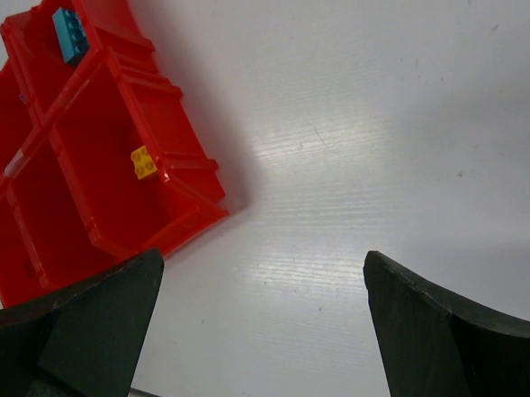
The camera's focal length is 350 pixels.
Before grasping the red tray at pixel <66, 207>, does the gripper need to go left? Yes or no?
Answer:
yes
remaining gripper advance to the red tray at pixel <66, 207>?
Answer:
about 8.5 inches
